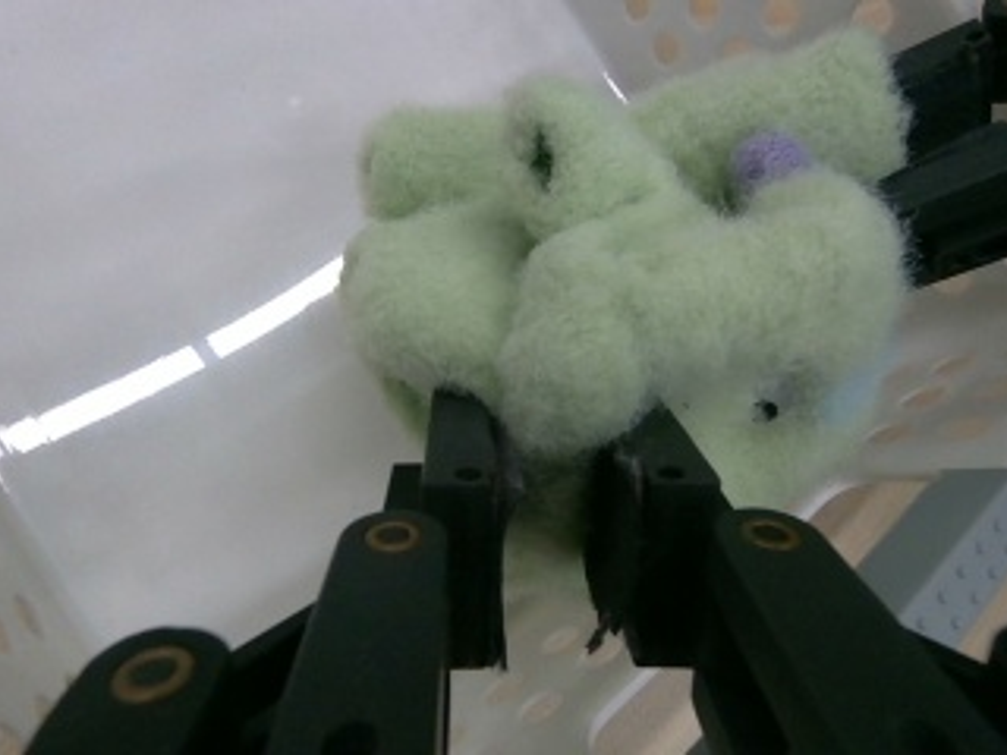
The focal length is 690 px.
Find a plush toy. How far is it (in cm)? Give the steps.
Pixel: (615, 259)
Edges: (358, 341), (902, 258)
Apparent size = √((902 - 358)² + (341 - 258)²) = 550 px
Physical size ≈ 7.1 cm
Distance from the camera = focal length × physical size / apparent size = 690 × 7.1 / 550 = 8.9 cm
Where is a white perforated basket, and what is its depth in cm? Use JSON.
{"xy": [111, 435], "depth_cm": 14.2}
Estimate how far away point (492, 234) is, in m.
0.097
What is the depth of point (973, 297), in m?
0.162
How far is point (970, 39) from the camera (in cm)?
11.5
